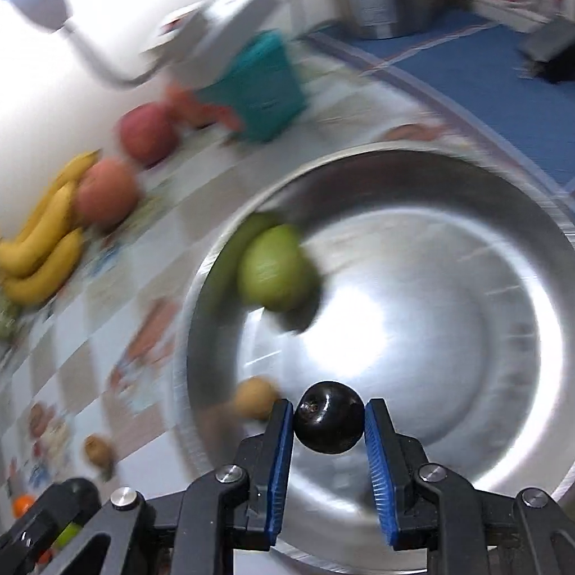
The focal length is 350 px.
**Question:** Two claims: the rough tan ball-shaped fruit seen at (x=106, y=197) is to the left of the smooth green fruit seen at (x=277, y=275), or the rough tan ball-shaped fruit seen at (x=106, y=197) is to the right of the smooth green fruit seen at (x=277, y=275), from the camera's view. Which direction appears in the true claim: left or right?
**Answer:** left

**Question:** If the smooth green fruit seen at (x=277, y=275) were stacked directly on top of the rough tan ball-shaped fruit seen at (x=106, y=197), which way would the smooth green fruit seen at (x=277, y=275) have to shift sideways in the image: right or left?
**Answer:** left

